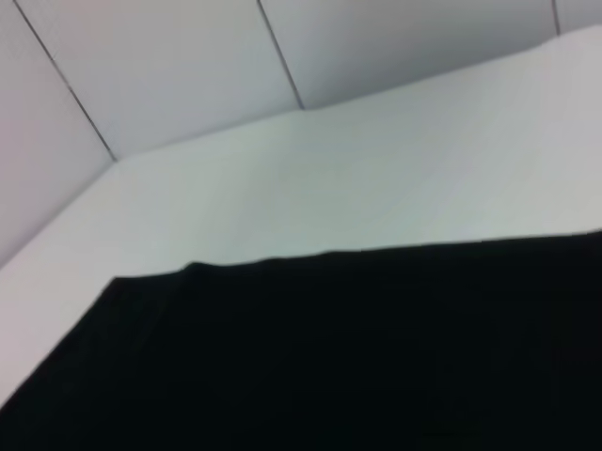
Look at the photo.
Let me know whether point column 263, row 220 is farther from the camera than 52 cm.
Answer:
Yes
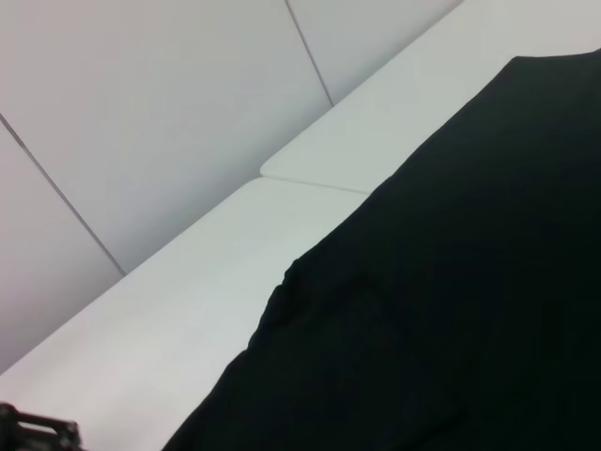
Let me know whether point column 470, row 411 is farther from the camera than 20 cm.
Answer:
Yes
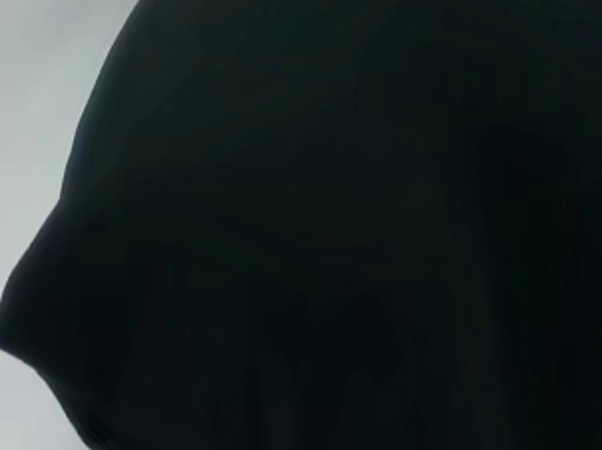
Let me know whether point column 90, row 28 is farther from the camera than 120 cm.
Answer:
No
